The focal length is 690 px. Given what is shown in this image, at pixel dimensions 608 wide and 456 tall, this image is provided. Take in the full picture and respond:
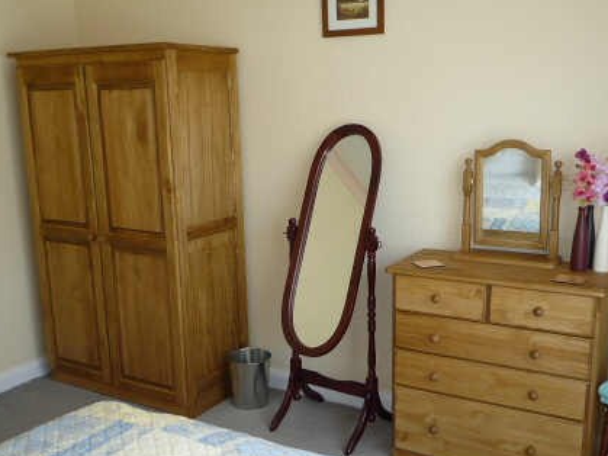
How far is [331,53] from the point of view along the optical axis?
3.35m

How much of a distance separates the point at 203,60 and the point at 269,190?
727 millimetres

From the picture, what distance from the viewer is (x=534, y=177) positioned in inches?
111

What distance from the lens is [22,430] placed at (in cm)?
333

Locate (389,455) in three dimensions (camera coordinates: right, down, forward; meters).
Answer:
(0.38, 1.00, 3.02)

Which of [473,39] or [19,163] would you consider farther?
[19,163]

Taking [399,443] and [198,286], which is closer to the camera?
[399,443]

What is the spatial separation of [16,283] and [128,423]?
226 cm

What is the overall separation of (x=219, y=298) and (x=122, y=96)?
43.3 inches

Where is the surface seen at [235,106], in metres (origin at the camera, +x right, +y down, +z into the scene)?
(-0.35, -0.62, 3.59)

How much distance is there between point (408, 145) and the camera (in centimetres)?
320

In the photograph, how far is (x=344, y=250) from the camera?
128 inches

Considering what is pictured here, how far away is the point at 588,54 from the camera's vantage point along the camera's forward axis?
9.01 ft

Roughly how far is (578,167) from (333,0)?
1363mm

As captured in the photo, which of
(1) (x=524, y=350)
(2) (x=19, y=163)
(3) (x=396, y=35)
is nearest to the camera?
(1) (x=524, y=350)

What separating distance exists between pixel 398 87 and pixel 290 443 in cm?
170

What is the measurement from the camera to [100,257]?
11.7 feet

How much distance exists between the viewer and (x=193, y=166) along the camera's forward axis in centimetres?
335

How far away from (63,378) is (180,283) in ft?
3.64

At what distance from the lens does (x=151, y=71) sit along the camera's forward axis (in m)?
3.17

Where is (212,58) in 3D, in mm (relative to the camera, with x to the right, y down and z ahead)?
(-442, -816, 3424)

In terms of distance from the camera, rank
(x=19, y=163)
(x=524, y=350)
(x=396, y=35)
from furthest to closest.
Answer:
(x=19, y=163) > (x=396, y=35) > (x=524, y=350)

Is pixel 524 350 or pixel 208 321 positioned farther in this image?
pixel 208 321
